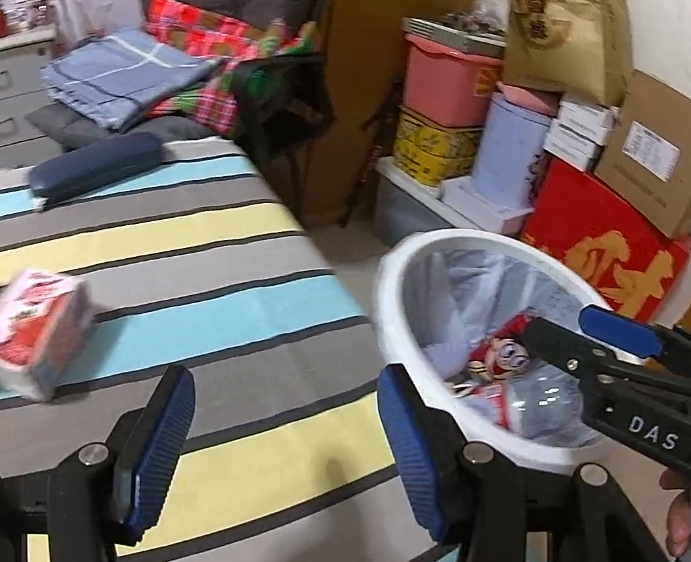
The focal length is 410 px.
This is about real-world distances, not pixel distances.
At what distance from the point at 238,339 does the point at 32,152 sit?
1.04 m

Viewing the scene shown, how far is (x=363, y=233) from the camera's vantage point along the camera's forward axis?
123.5 cm

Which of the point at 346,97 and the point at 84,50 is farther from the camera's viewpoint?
the point at 346,97

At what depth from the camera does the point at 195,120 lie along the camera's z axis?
1.892ft

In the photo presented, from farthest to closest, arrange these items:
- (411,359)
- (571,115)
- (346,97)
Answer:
1. (346,97)
2. (571,115)
3. (411,359)

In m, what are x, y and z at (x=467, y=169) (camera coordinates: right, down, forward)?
(0.338, -0.299, 1.065)

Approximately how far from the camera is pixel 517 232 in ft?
3.14

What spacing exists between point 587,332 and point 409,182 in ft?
2.92

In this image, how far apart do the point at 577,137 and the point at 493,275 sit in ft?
1.90

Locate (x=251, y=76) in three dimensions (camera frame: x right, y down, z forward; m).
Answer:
(-0.129, -0.295, 0.532)

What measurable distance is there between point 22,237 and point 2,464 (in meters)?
0.20

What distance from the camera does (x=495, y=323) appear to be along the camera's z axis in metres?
0.41

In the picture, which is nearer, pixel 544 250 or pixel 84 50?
pixel 84 50

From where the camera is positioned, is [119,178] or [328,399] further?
[119,178]

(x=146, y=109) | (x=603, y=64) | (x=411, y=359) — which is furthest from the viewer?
(x=603, y=64)

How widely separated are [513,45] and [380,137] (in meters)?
0.46

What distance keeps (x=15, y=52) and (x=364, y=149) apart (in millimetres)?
986

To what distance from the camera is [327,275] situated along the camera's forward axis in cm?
29.8

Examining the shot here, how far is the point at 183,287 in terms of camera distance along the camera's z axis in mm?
259

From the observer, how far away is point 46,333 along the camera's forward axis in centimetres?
16.8

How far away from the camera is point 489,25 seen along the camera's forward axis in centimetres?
86.2

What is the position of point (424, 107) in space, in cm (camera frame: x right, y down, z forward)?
(20.7, -42.7, 95.7)

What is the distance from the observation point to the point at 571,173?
0.79 meters
